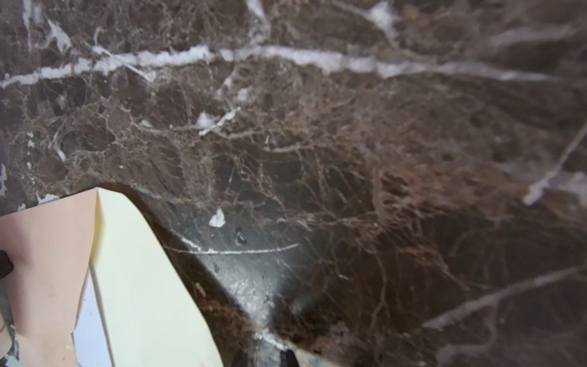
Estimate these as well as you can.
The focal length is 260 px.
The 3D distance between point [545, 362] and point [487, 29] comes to 9.3 centimeters.
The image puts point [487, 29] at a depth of 8.3 centimeters.
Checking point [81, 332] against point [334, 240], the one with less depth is point [334, 240].
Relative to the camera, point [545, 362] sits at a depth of 8.6 centimeters.
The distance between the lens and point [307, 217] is 9.9 centimeters.
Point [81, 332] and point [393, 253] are 17.1 centimeters apart.
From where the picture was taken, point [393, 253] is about 9.3 centimeters away.
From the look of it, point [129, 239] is 12.1 centimeters from the camera.
